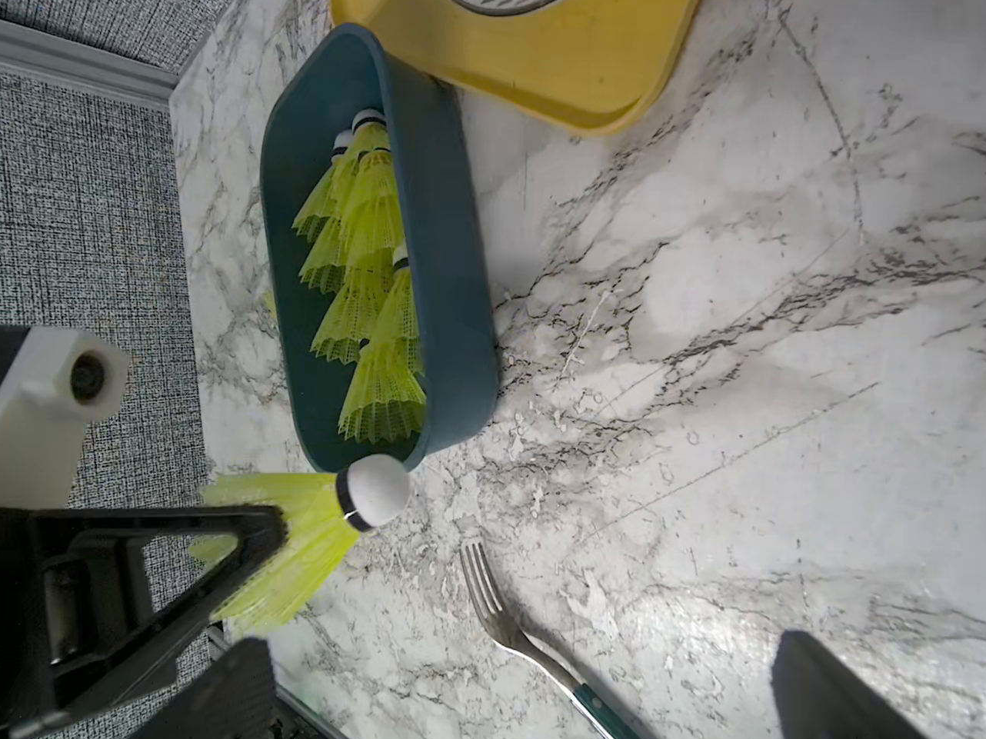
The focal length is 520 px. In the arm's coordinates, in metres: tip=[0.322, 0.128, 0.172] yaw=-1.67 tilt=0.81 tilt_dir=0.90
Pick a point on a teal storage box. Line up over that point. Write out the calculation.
Teal storage box: at (346, 79)
Spot straight below the gripper: (780, 490)
Gap right in the image ≈ -0.255 m
Gap up in the image ≈ 0.215 m
Image right, in the arm's axes = (cos(yaw), sin(yaw)) = (cos(-1.67), sin(-1.67)) = (-0.099, -0.995)
Image up, in the arm's axes = (-sin(yaw), cos(yaw)) = (0.995, -0.099)
Move = gap right * image right + gap up * image up = -0.255 * (-0.099, -0.995) + 0.215 * (0.995, -0.099) = (0.239, 0.232) m
Goal = tip + move = (0.322, 0.128) + (0.239, 0.232) = (0.561, 0.360) m
Distance to move = sqrt(0.239^2 + 0.232^2) = 0.333 m
Already lined up (within 0.02 m)? 0.333 >= 0.02, so no
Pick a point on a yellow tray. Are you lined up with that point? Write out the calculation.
Yellow tray: at (576, 60)
Spot straight below the gripper: (780, 490)
Gap right in the image ≈ -0.101 m
Gap up in the image ≈ 0.192 m
Image right, in the arm's axes = (cos(yaw), sin(yaw)) = (cos(-1.67), sin(-1.67)) = (-0.099, -0.995)
Image up, in the arm's axes = (-sin(yaw), cos(yaw)) = (0.995, -0.099)
Move = gap right * image right + gap up * image up = -0.101 * (-0.099, -0.995) + 0.192 * (0.995, -0.099) = (0.201, 0.081) m
Goal = tip + move = (0.322, 0.128) + (0.201, 0.081) = (0.523, 0.209) m
Distance to move = sqrt(0.201^2 + 0.081^2) = 0.217 m
Lined up (within 0.02 m)? 0.217 >= 0.02, so no
